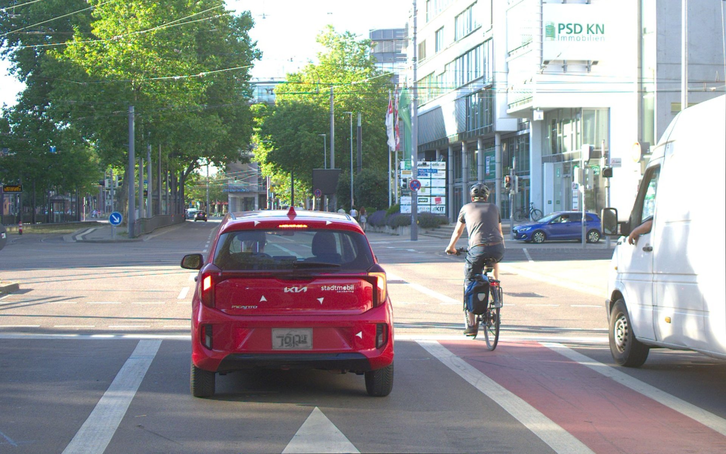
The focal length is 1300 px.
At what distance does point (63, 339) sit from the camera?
47.8ft

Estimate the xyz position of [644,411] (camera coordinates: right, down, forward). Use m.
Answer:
(2.15, 1.42, 9.83)

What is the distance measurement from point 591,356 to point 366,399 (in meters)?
4.23

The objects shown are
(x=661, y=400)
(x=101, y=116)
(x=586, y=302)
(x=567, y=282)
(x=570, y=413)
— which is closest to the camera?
(x=570, y=413)

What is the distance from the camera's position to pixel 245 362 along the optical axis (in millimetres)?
9854

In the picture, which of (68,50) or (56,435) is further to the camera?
(68,50)

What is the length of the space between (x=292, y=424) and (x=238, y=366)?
943 millimetres

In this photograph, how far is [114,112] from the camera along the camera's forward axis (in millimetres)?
66753

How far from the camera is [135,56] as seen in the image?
66.8 m

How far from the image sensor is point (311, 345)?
9.90 metres

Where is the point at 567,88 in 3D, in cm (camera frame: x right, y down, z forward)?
(1144, -735, 7157)

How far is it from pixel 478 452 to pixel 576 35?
65.1 metres

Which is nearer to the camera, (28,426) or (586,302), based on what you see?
(28,426)

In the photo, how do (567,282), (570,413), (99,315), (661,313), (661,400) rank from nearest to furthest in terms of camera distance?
(570,413)
(661,400)
(661,313)
(99,315)
(567,282)

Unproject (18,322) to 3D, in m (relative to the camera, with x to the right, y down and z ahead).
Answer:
(-4.35, 1.26, 16.49)

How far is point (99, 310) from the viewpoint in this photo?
1824cm

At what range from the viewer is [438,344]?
1435 centimetres

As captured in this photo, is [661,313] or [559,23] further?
[559,23]

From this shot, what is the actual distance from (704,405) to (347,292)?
3.05 meters

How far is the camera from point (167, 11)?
68345mm

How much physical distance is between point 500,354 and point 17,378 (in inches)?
197

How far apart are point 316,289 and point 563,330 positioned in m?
7.27

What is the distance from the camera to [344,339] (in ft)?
32.7
